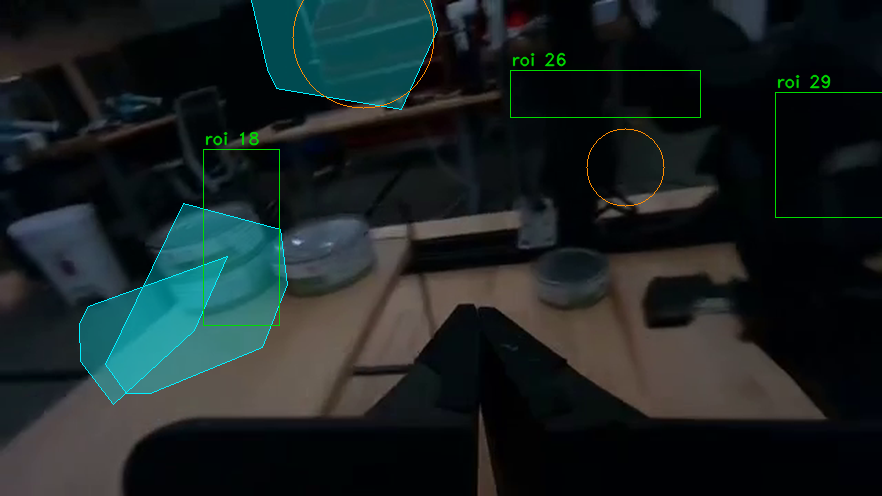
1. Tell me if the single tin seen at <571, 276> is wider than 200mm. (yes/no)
no
